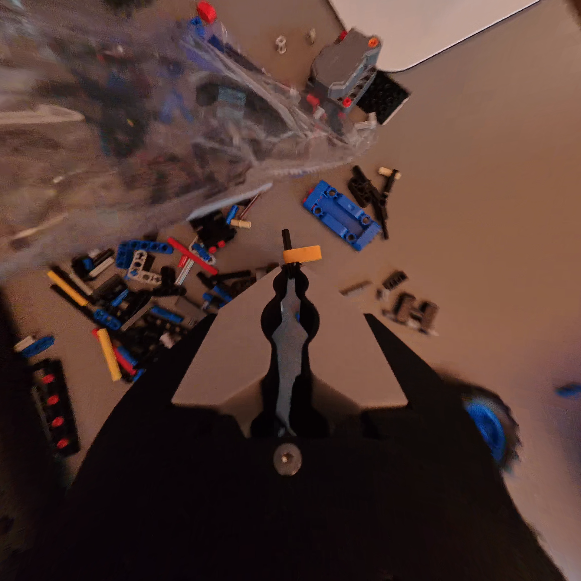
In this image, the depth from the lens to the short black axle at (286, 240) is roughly 6.0 inches.
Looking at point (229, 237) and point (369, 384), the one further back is point (229, 237).
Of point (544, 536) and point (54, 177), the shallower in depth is point (54, 177).
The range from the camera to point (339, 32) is 7.8 inches.
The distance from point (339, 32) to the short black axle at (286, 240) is 7.5 inches.
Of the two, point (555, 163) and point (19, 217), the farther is point (555, 163).
